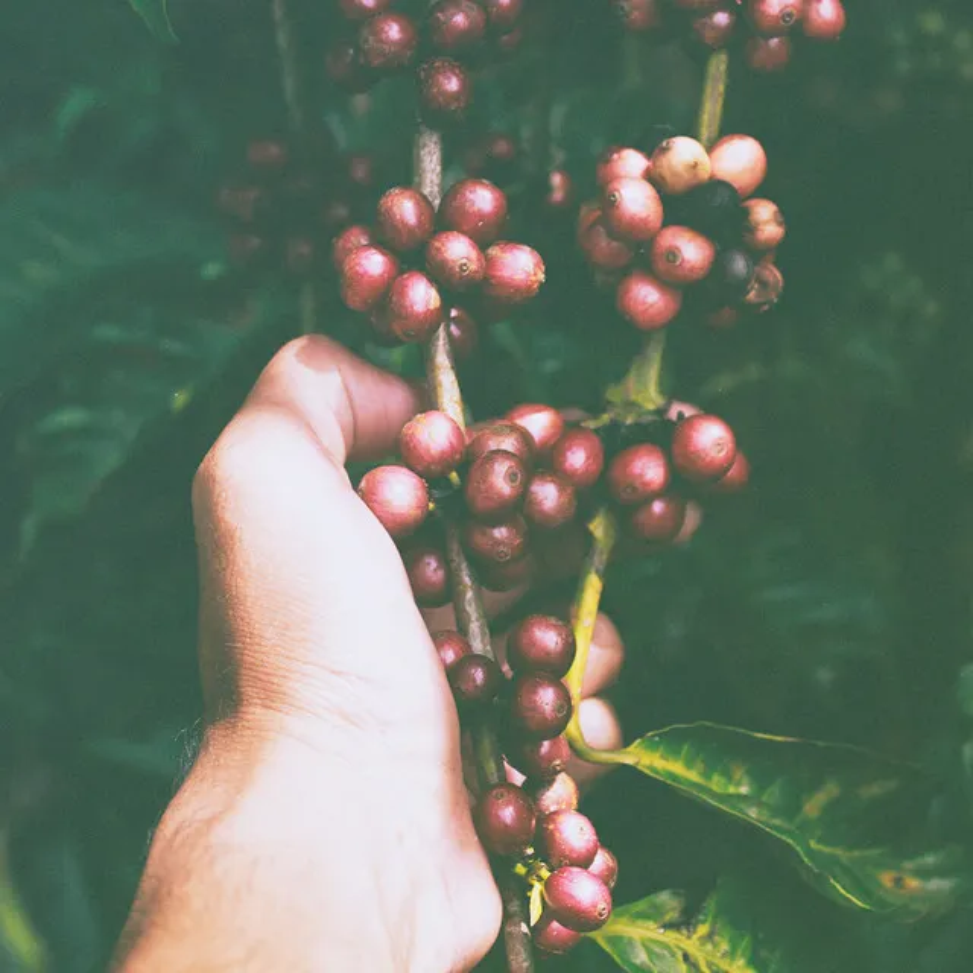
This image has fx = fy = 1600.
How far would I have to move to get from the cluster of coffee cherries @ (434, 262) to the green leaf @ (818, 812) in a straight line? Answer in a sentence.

In the real scene, the cluster of coffee cherries @ (434, 262) and the green leaf @ (818, 812) are separated by 0.14 m, point to point.

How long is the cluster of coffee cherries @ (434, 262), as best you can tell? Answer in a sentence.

Based on the photo, the length of the cluster of coffee cherries @ (434, 262) is estimated at 0.04 m.

